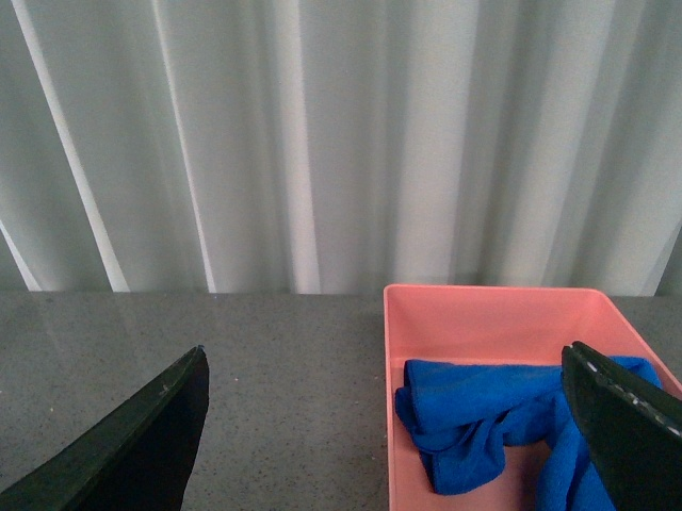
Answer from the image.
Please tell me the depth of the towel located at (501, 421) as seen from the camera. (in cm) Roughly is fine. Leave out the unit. 38
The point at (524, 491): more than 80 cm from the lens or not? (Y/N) N
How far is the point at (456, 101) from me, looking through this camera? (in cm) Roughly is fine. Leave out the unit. 50
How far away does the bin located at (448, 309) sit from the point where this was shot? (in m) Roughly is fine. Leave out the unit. 0.50
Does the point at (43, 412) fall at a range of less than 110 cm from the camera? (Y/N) Y
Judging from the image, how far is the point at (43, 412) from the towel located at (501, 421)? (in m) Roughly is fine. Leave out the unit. 0.48
